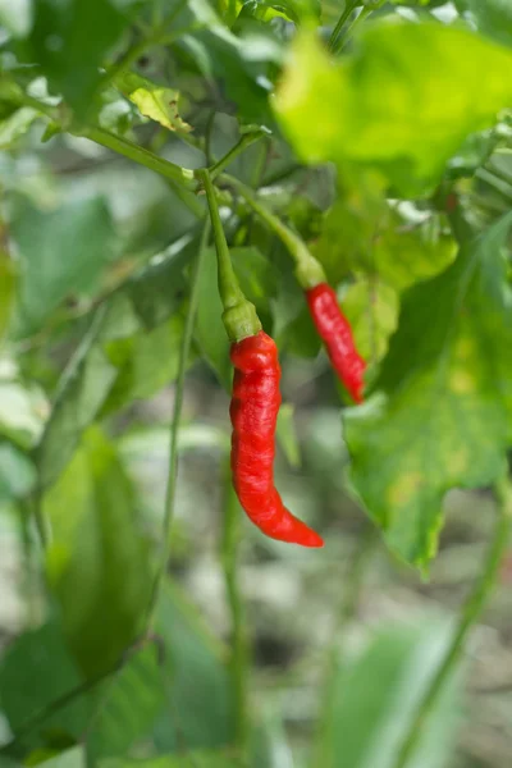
closest to lens, the green leaf at (97, 556) or the thin branch at (174, 425)	The thin branch.
more distant of the curved red chili pepper at (260, 440) / pixel (391, 167)	The curved red chili pepper at (260, 440).
proximity winner pixel (318, 97) vs pixel (365, 305)	Pixel (318, 97).
more remote of pixel (104, 231) and the smaller red chili pepper at (316, 300)	Pixel (104, 231).
the curved red chili pepper at (260, 440)–the green leaf at (97, 556) distance	152 mm.
true distance pixel (318, 97) to the thin branch at (174, 425)	100 mm.
